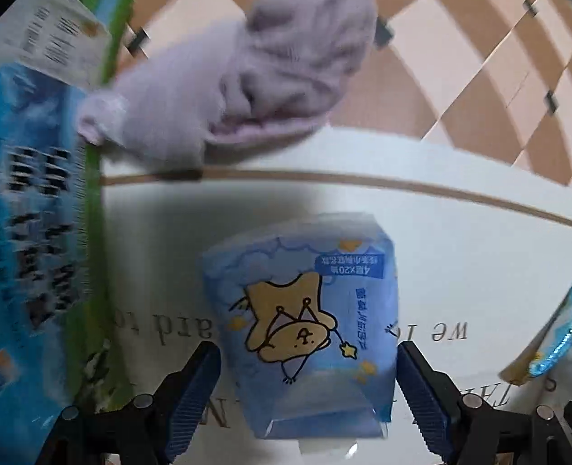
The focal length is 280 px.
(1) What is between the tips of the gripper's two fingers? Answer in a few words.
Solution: A packet with a cartoon animal on it
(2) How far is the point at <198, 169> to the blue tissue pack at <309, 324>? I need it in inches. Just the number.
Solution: 3.0
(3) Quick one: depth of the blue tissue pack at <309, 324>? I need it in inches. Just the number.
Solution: 3.7
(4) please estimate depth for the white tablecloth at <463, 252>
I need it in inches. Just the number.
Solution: 4.4
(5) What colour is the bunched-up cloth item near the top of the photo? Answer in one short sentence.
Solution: It is a greyish purple.
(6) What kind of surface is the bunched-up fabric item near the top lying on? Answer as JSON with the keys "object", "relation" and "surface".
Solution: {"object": "bunched-up fabric item", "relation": "on", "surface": "white and brown patterned surface"}
